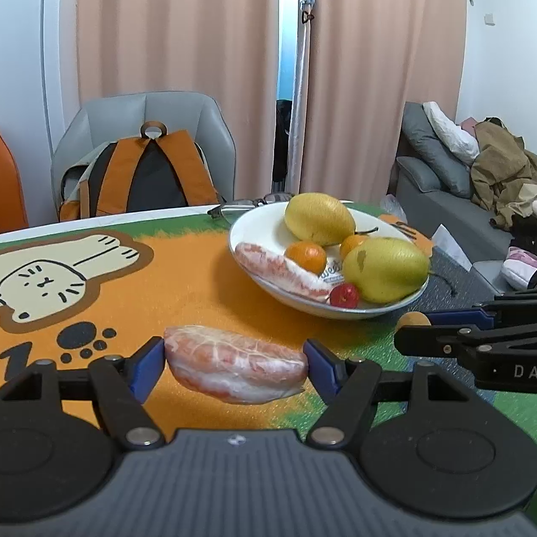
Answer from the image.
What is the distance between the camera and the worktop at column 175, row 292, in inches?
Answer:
11.7 inches
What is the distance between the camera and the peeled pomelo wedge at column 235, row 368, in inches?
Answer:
5.0 inches
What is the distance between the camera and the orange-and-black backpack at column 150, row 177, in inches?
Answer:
25.4 inches
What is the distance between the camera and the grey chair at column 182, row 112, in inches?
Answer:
28.7 inches
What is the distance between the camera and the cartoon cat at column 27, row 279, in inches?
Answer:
11.8 inches
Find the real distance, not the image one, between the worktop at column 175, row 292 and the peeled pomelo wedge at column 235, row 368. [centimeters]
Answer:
17.9 centimeters
